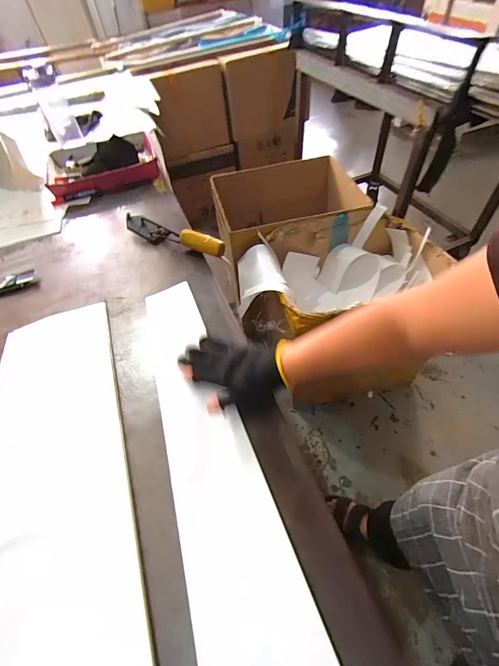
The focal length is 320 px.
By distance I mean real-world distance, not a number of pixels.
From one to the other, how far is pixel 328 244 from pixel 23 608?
1139 mm

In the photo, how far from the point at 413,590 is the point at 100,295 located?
1.166 metres

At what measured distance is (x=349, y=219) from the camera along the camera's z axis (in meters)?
1.118

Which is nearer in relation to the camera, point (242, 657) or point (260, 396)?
point (242, 657)

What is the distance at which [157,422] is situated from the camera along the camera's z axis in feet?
1.552

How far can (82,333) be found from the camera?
574mm

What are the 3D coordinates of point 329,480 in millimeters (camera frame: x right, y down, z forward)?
(277, 507, 1092)

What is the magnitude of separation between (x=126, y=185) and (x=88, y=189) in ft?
0.334

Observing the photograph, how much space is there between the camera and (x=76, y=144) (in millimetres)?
1106

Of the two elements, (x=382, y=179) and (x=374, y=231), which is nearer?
(x=374, y=231)

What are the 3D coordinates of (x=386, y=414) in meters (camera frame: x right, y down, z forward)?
(0.526, 0.313, 1.215)

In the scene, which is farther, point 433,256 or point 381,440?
point 381,440

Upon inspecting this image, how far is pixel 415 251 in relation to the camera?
3.597ft

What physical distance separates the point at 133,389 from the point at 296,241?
81.9 cm

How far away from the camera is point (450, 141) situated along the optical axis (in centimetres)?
92.0

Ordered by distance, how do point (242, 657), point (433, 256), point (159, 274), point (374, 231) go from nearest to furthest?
point (242, 657) < point (159, 274) < point (433, 256) < point (374, 231)

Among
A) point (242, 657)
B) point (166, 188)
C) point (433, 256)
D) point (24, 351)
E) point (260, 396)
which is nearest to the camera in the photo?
point (242, 657)

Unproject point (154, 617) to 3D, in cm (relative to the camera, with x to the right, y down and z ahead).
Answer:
(-10.3, 30.8, 34.4)

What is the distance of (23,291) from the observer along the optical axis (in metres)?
0.669

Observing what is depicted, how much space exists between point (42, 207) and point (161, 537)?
904 mm

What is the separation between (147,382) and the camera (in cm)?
51.4

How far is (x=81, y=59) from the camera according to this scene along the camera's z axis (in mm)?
2078

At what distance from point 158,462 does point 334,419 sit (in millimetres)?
917
